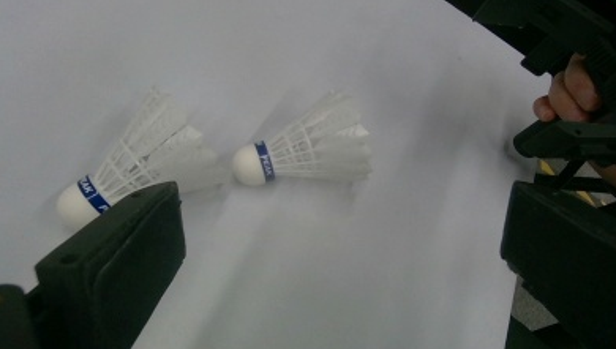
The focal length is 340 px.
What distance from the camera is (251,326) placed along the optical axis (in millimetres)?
186

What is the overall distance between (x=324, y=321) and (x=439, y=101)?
0.223 metres

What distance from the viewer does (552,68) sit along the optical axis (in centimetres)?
24.8

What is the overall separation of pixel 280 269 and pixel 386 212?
88mm

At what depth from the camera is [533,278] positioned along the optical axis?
74mm

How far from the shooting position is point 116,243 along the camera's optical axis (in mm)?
66

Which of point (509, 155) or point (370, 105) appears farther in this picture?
point (509, 155)

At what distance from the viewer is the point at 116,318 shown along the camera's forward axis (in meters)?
0.065

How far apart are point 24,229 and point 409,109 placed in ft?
0.914

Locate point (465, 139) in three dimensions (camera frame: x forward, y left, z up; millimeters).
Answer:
(303, -140, 31)

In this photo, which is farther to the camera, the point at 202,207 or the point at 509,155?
the point at 509,155

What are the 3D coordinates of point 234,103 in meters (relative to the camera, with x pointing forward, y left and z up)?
(0.248, 0.053, 0.051)

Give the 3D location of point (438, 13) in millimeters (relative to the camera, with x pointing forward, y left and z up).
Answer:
(379, -145, 180)

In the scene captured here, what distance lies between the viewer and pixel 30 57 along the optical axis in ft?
0.705

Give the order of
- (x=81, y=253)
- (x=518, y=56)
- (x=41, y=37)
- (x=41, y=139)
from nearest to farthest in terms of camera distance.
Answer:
(x=81, y=253)
(x=41, y=139)
(x=41, y=37)
(x=518, y=56)

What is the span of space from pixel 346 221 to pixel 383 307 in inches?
2.28

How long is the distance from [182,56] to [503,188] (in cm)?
28.0

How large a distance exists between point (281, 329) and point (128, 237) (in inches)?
5.59

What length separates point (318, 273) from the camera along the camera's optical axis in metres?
0.210

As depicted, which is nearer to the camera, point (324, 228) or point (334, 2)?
point (324, 228)

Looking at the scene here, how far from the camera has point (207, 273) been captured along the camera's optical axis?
0.191 m

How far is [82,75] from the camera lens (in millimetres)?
221

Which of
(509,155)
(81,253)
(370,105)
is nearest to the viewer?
(81,253)
